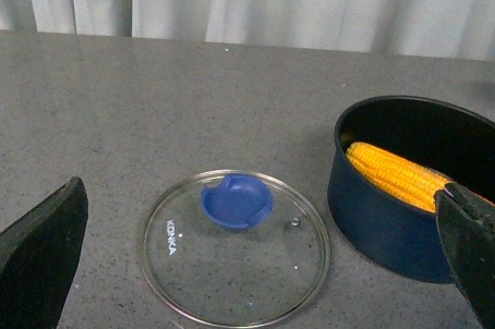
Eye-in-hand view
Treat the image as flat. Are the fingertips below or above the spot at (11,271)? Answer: Above
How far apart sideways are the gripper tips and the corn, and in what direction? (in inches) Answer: Right: 6.0 in
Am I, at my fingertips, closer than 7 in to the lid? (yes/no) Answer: No
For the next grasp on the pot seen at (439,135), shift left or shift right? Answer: Right
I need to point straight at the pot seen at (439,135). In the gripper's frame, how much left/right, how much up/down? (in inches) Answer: Right: 8.7 in / down: 7.1 in
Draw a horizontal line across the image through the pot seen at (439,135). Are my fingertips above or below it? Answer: Below
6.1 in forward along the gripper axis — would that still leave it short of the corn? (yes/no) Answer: Yes
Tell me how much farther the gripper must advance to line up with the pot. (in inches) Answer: 11.5 in
